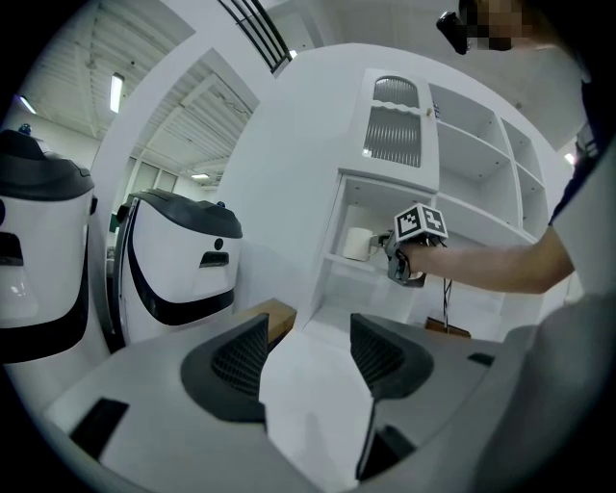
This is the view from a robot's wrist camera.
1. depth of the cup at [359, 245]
I'd say 0.404 m.
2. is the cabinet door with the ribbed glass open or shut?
the ribbed glass door looks shut.
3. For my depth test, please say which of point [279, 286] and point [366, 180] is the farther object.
Point [279, 286], by depth.
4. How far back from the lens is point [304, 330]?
Around 0.409 m.
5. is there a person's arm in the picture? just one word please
yes
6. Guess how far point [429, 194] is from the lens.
Around 0.328 m.
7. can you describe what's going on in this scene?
someone on the right is reaching toward a white cylindrical item on a shelf in a white cabinet, wearing a device on their hand with a black and white marker cube. two white and black machines stand on the left, and dark gripper jaws show at the bottom. the room has white walls and ceiling lights.
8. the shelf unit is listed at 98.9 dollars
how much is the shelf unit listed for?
98.9 dollars
